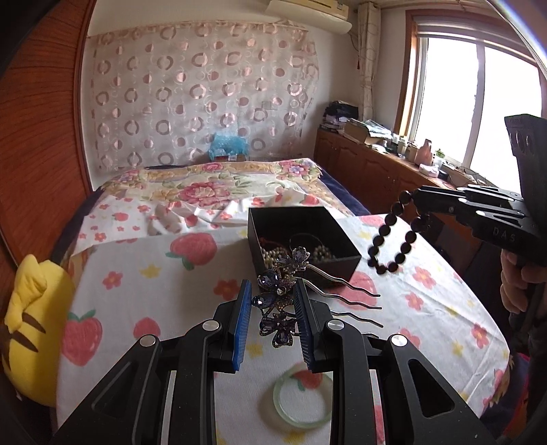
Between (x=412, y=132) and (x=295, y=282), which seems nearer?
(x=295, y=282)

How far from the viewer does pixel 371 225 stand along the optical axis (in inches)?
16.68

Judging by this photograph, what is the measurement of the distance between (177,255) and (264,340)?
0.182 meters

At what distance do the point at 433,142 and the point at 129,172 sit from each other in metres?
2.223

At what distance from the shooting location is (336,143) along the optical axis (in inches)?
74.05

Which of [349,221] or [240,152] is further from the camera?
[240,152]

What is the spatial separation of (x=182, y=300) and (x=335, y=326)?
0.218 meters

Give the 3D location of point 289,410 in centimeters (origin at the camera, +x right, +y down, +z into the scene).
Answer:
(1.5, 16.7, 14.5)

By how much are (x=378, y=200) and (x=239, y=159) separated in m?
1.255

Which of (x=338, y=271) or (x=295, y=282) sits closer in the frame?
(x=295, y=282)

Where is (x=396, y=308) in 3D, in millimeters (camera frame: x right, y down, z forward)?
(177, 109, 250)

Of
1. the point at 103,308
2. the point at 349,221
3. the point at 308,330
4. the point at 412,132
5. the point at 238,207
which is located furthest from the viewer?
the point at 412,132

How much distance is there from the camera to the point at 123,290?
0.226m

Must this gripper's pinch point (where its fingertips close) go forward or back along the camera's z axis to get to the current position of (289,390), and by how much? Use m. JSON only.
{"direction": "forward", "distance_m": 0.032}

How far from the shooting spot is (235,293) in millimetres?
256

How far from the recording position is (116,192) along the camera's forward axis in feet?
2.870

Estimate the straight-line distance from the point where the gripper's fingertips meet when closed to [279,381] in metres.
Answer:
0.118

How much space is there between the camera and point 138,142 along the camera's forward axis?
155.3 cm

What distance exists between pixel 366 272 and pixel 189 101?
77.76 inches

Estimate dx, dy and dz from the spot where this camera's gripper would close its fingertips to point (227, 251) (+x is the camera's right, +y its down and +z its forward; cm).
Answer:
(-6.9, -0.7, 18.7)

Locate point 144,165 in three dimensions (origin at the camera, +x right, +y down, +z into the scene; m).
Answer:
(-1.263, -0.657, 1.710)

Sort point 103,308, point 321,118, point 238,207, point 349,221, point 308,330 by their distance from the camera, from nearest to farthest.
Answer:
1. point 308,330
2. point 103,308
3. point 349,221
4. point 238,207
5. point 321,118

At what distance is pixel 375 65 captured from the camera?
1.450m

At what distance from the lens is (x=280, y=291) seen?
11.9cm

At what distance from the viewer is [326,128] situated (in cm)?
203.7

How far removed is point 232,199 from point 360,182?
47.17 inches

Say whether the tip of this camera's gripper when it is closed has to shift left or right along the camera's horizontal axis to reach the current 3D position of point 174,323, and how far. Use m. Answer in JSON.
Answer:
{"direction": "left", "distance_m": 0.113}
